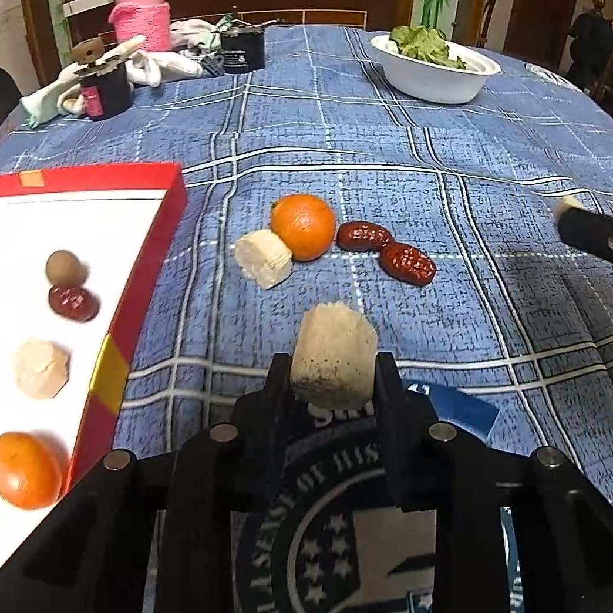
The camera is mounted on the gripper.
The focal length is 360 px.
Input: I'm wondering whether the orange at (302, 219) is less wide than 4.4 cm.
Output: Yes.
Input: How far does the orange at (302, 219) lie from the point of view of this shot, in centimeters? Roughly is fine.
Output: Approximately 17 cm.
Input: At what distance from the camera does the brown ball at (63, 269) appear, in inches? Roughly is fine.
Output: Approximately 6 in.
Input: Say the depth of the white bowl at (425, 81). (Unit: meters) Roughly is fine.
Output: Approximately 0.33 m.
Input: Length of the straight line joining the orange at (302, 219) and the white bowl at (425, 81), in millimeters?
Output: Approximately 254 mm.
